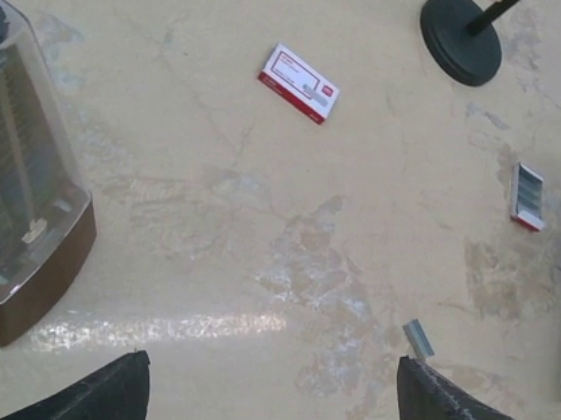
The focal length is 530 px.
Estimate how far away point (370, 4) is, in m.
0.54
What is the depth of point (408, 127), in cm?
52.5
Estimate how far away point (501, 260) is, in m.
0.55
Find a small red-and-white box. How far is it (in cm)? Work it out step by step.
Position in the image: (288, 74)
Edge pixels: (268, 60), (331, 108)
Span in pixels = sqrt((331 - 268)**2 + (108 - 60)**2) = 79 px
Actual span ~ 6.8 cm
Depth = focal length * actual span / span in pixels = 530 * 6.8 / 79 = 45.6 cm
